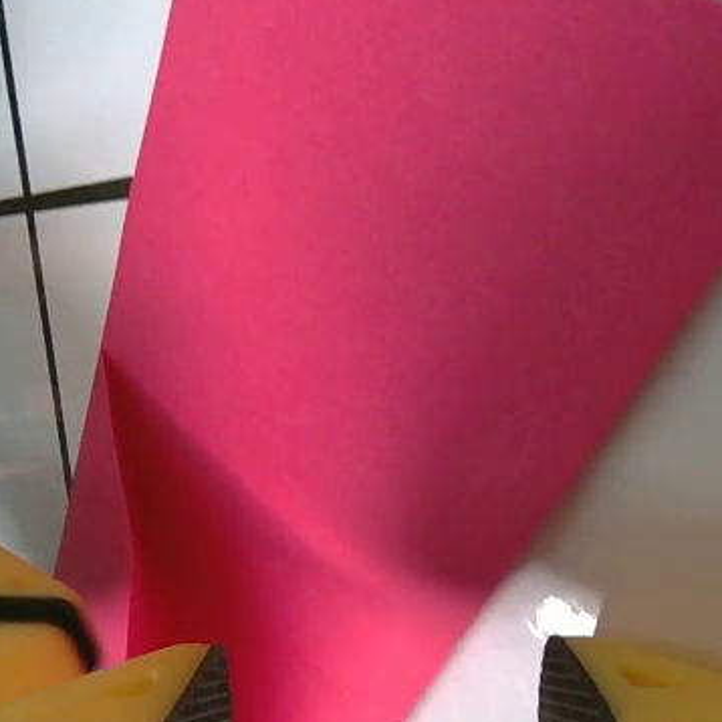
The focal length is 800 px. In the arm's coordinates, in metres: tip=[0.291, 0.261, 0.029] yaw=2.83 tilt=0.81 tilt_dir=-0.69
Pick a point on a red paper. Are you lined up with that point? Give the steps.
Red paper: pixel (460, 156)
Spot straight below the gripper: (475, 628)
Offset right in the picture ≈ 0.000 m
Offset up in the picture ≈ 0.060 m
Picture right, in the arm's axes = (cos(yaw), sin(yaw)) = (cos(2.83), sin(2.83)) = (-0.952, 0.307)
Picture up, in the arm's axes = (-sin(yaw), cos(yaw)) = (-0.307, -0.952)
Move = offset right × picture right + offset up × picture up = 0.000 × (-0.952, 0.307) + 0.060 × (-0.307, -0.952) = (-0.018, -0.057) m
Target = tip + move = (0.291, 0.261) + (-0.018, -0.057) = (0.273, 0.204) m
Distance to move = √((-0.018)² + (-0.057)²) = 0.060 m
Lined up (within 0.02 m)? 0.060 ≥ 0.02, so no
